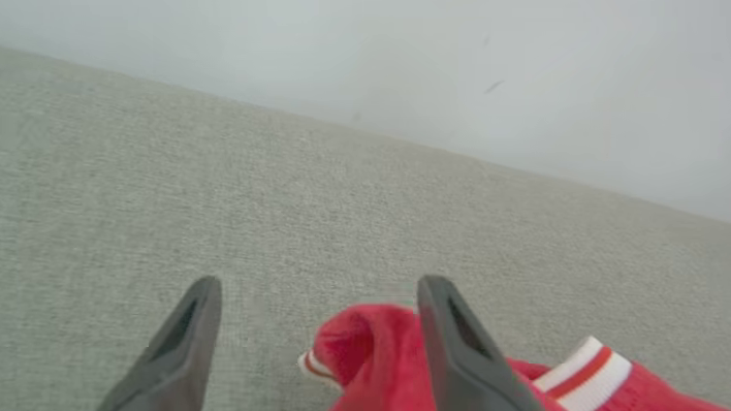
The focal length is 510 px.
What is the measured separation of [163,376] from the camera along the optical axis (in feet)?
0.245

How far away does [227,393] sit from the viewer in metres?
0.145

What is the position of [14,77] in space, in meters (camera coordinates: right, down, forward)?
(-0.166, -0.061, 0.226)

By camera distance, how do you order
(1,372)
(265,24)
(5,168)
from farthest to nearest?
(265,24)
(5,168)
(1,372)

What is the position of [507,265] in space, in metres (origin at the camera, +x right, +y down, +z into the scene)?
(0.070, 0.030, 0.259)

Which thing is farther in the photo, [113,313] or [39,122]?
[39,122]

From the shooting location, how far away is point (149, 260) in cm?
17.0

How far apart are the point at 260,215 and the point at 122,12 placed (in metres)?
0.268

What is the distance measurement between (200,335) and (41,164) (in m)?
0.144

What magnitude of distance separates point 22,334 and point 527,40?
45.4cm

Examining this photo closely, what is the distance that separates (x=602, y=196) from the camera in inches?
15.87

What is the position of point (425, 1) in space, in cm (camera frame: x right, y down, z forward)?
(4.7, -16.5, 43.0)

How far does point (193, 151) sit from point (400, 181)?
11.4 cm

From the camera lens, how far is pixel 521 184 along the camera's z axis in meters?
0.361

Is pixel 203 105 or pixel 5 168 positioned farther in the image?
pixel 203 105

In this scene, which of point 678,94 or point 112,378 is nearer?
point 112,378

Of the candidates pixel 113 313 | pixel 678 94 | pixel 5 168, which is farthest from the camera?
pixel 678 94

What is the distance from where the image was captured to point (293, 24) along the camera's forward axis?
417mm

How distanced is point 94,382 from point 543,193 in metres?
0.305

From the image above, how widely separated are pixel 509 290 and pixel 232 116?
0.562ft

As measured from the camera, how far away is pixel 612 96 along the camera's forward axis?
532mm

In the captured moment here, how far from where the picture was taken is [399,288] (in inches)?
8.29

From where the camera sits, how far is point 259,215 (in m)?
0.211
